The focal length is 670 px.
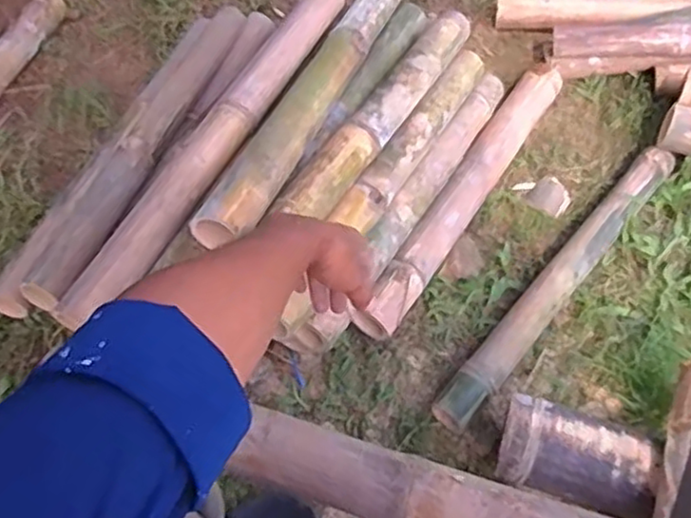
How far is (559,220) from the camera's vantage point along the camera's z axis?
1.089 meters

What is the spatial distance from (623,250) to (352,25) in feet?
1.775

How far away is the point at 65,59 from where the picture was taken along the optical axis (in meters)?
1.279

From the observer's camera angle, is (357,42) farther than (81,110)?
No

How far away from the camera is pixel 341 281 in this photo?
0.620 meters

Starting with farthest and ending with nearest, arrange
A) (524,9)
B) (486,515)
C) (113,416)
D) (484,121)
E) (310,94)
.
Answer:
(524,9)
(484,121)
(310,94)
(486,515)
(113,416)

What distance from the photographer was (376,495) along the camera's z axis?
0.617m

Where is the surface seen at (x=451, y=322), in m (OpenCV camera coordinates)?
(0.154, 0.092, 0.967)

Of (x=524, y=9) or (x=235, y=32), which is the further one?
(x=524, y=9)

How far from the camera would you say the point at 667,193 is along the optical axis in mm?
1092

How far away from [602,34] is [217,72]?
67.5 cm

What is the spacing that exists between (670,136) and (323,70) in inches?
22.91

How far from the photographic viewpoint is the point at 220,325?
38.3 centimetres

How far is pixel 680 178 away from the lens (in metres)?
1.106

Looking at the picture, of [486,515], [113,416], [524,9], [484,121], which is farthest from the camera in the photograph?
[524,9]

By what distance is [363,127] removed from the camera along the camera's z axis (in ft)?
2.981

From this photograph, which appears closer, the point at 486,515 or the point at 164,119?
the point at 486,515

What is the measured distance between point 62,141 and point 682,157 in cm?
104.2

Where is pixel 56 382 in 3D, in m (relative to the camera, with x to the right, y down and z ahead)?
(-0.129, 0.055, 0.314)

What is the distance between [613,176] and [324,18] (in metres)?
0.551

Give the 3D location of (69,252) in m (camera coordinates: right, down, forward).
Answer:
(-0.330, -0.008, 0.843)

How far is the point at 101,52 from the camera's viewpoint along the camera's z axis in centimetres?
129.5

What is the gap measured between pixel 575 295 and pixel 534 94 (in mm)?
401
